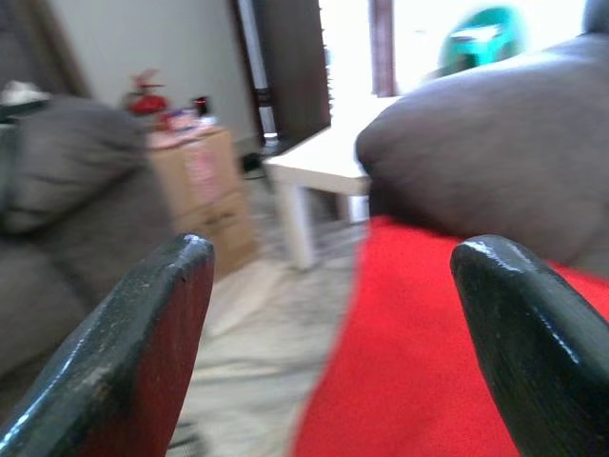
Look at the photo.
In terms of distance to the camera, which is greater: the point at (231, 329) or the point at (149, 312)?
The point at (231, 329).
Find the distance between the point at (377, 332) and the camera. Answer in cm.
About 38.7 cm.
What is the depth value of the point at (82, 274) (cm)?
About 76.8 cm.
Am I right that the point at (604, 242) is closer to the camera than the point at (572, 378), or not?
No.
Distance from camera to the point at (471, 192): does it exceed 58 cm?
No.
